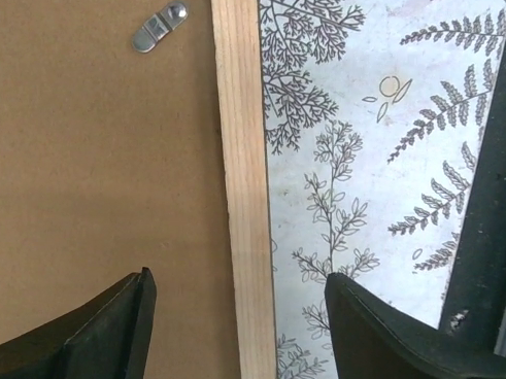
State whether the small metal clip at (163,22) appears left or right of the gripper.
left
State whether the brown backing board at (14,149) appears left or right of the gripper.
left
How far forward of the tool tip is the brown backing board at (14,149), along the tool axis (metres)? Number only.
0.049
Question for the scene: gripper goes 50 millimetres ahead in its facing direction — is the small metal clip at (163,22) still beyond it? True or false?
True.
